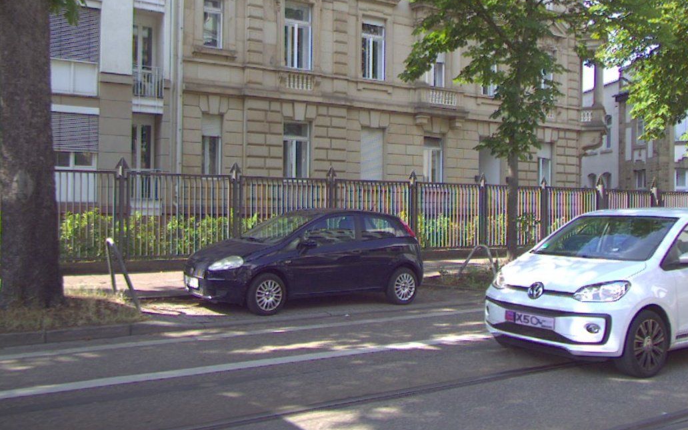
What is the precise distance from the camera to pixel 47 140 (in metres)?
8.13

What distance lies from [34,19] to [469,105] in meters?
21.1

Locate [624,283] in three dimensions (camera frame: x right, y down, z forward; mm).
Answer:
(2467, 579, 6124)

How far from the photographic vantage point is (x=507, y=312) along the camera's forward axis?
6546 millimetres

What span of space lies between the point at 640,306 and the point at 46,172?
6.83 metres

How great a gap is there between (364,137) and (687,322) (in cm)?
1808

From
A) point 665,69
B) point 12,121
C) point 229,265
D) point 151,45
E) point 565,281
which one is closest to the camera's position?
point 565,281

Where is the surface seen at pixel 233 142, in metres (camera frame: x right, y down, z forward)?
(-3.59, -2.23, 20.75)

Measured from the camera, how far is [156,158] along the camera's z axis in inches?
770

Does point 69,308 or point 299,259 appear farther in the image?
point 299,259

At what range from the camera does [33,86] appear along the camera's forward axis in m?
7.81

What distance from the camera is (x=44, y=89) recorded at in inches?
315

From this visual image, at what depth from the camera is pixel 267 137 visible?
69.6 ft

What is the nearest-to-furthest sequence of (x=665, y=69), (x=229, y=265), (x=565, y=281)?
(x=565, y=281) → (x=229, y=265) → (x=665, y=69)

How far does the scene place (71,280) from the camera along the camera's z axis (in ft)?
35.4

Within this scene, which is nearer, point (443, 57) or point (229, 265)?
point (229, 265)

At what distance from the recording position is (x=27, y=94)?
7.71m

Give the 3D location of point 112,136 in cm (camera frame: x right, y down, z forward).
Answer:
(-674, -219, 1844)

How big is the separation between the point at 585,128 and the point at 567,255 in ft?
83.4

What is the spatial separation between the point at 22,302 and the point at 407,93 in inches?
747

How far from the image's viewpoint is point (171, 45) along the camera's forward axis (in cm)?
1939

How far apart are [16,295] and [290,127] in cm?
1804

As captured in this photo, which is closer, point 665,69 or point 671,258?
point 671,258
